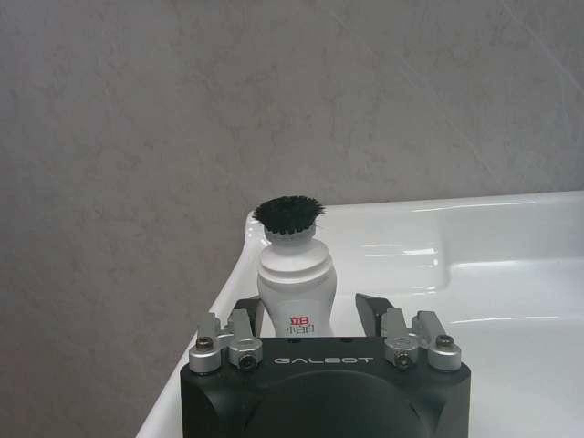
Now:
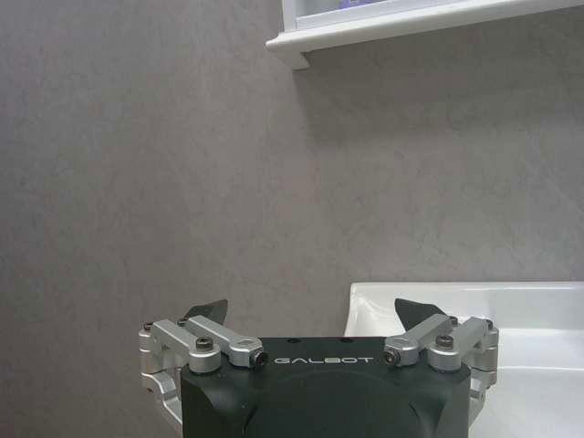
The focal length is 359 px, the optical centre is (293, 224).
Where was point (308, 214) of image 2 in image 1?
[178, 109]
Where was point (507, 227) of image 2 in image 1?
[471, 115]
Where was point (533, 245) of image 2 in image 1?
[505, 141]
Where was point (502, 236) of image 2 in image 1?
[462, 130]
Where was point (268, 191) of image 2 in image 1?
[112, 73]
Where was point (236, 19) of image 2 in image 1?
out of view
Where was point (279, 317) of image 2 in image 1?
[158, 264]
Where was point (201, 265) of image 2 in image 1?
[35, 199]
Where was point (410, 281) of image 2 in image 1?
[332, 204]
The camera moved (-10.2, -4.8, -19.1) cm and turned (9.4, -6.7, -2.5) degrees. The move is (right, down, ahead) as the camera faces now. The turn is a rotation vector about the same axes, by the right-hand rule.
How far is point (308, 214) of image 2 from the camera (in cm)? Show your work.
Match in image 1: (178, 109)
Lens distortion: small
Without the rotation = (178, 109) rotated by (-9.4, 6.7, 2.5) degrees = (230, 170)
Disparity in x = 230 - 308 = -78 px
Pixels from centre = 230 - 293 = -63 px
Depth = (focal length * move right - pixels from centre * move ahead) / disparity = (359 * (-10.2) - (-63) * (-19.1)) / (-78) = (-3661.8 - 1203.3) / (-78) = -4865.1 / (-78) = 62.4 cm
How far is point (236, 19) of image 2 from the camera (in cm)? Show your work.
Match in image 1: out of view, so can't triangulate
Estimated depth ~ 56.9 cm
